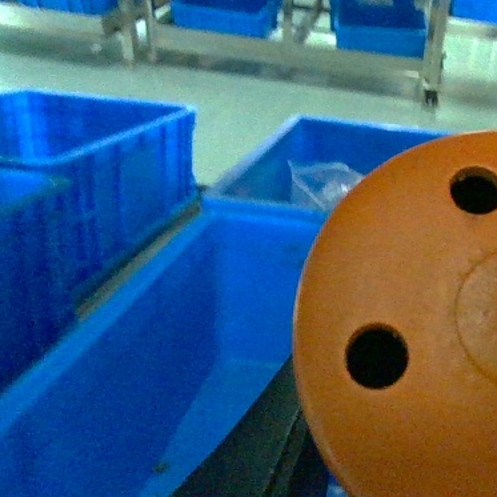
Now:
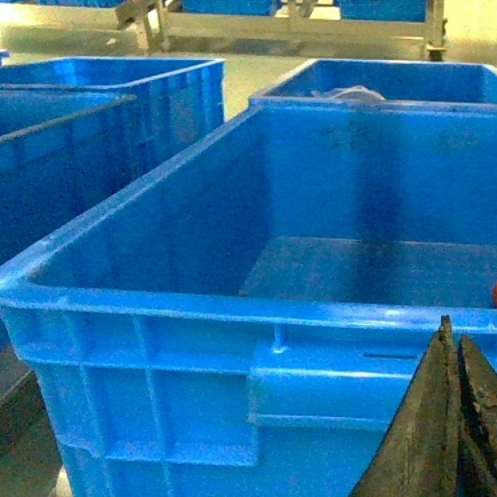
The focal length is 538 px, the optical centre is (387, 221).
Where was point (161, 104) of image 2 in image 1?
[109, 173]
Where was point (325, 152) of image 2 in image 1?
[288, 272]
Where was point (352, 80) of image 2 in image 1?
[335, 144]
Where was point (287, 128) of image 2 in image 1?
[243, 241]
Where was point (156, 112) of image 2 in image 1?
[101, 183]
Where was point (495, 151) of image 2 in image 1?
hidden
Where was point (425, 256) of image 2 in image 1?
hidden
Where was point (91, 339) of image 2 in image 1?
out of view
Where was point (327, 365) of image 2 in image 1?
out of view
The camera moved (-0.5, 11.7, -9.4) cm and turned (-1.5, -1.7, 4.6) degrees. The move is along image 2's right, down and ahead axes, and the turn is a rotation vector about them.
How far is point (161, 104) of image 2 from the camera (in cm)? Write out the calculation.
Same point in image 1: (109, 173)
Lens distortion: small
Corrected for the turn = (109, 173) rotated by (1.5, 1.7, -4.6) degrees = (125, 181)
Shift in y = 181 - 104 = 77 px
Pixels from centre = 181 - 221 = -40 px
Depth = (focal length × move down - pixels from centre × move ahead) / shift = (538 × 11.7 - (-40) × (-9.4)) / 77 = (6294.6 - 376) / 77 = 5918.6 / 77 = 76.9 cm
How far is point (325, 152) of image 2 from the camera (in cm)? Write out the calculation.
Same point in image 1: (288, 272)
Lens distortion: small
Corrected for the turn = (288, 272) rotated by (1.5, 1.7, -4.6) degrees = (308, 265)
Shift in y = 265 - 152 = 113 px
Pixels from centre = 265 - 221 = 44 px
Depth = (focal length × move down - pixels from centre × move ahead) / shift = (538 × 11.7 - 44 × (-9.4)) / 113 = (6294.6 - (-413.6)) / 113 = 6708.2 / 113 = 59.4 cm
